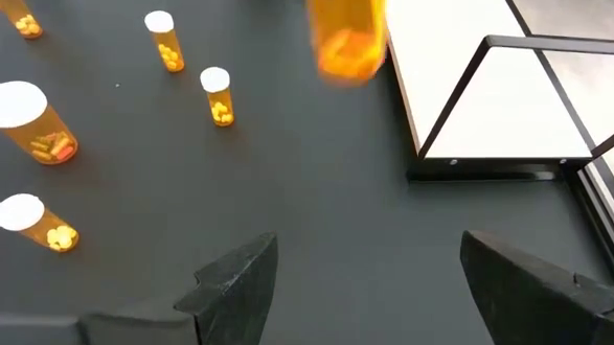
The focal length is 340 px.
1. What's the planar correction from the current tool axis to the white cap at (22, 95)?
27.5cm left; 2.7cm up
